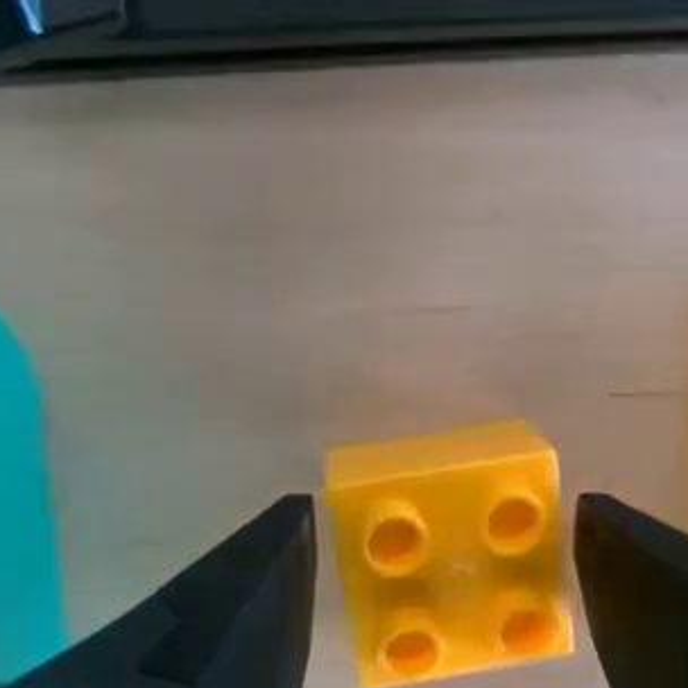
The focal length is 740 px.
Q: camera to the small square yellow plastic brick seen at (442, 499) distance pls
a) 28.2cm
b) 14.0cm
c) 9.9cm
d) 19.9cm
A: c)
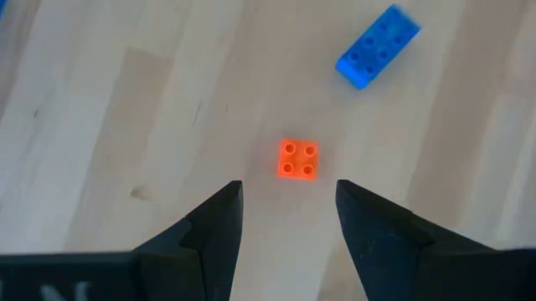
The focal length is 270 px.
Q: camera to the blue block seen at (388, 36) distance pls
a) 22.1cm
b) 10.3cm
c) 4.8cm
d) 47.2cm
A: a)
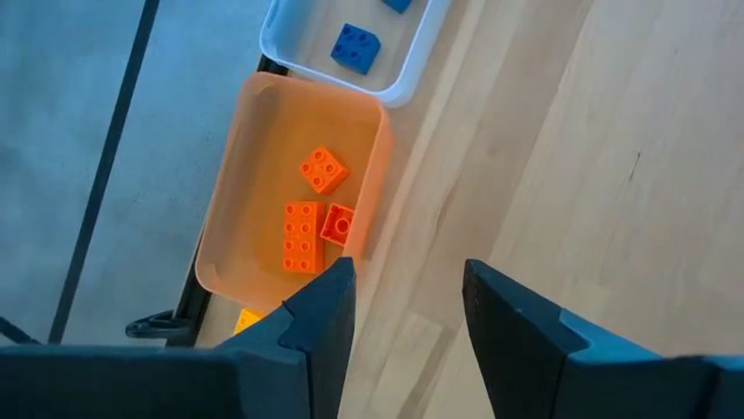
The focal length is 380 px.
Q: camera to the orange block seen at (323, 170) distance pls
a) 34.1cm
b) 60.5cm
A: a)
